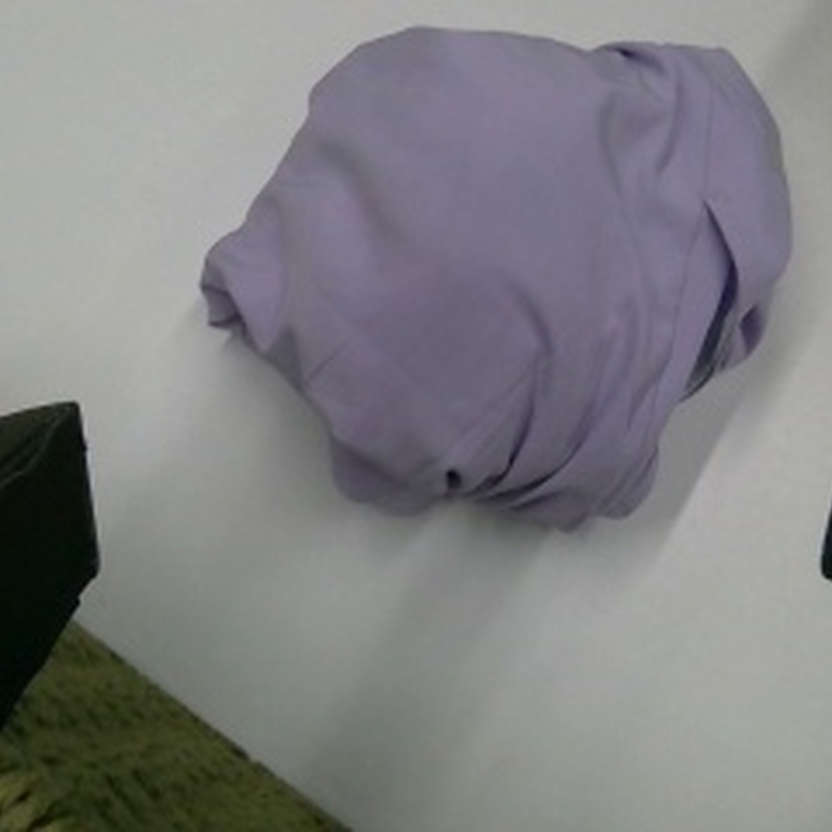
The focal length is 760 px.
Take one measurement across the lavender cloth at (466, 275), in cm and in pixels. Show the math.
Physical size ≈ 15.8 cm
Edges: (210, 258), (767, 296)
Size in the image = √((767 - 210)² + (296 - 258)²) = 558 px
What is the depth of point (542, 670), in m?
0.212
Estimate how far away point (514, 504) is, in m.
0.210
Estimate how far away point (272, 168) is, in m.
0.286
